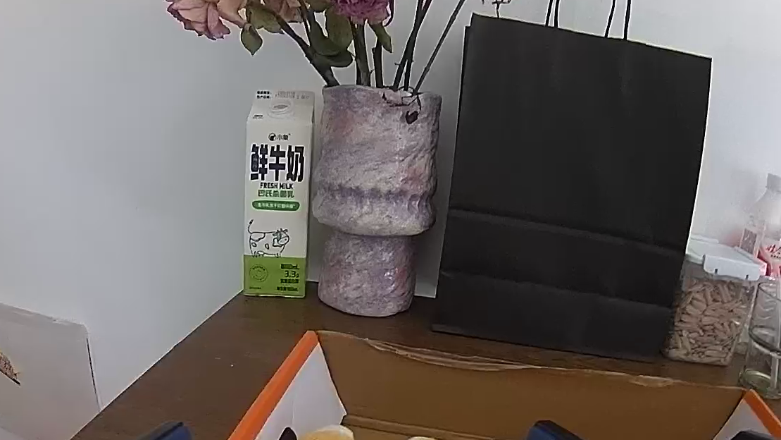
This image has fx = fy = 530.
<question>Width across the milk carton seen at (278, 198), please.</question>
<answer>7.2 cm</answer>
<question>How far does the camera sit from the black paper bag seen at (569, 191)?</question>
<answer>48.6 cm</answer>
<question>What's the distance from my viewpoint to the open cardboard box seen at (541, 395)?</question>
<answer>34.5 cm</answer>
